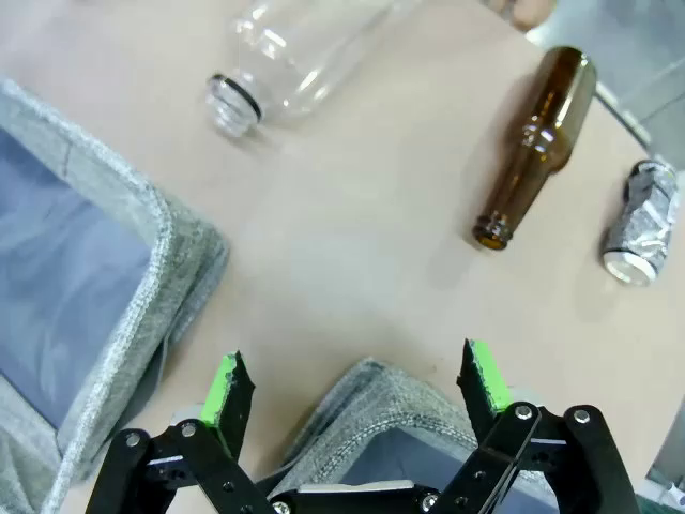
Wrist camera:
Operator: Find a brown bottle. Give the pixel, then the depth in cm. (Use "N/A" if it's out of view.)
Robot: [537, 145], 23.9cm
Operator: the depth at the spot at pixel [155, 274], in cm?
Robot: About 14.3cm.
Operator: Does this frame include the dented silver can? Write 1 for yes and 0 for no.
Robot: 1
